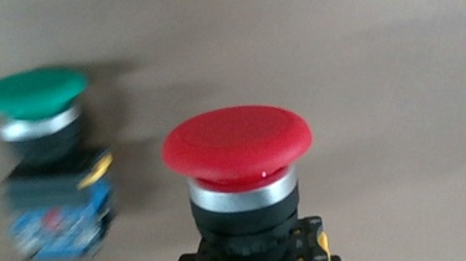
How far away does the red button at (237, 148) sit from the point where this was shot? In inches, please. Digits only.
4.8

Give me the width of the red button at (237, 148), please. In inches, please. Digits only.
1.5

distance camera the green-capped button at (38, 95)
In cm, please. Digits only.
19.2

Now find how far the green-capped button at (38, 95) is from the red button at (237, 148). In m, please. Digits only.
0.112

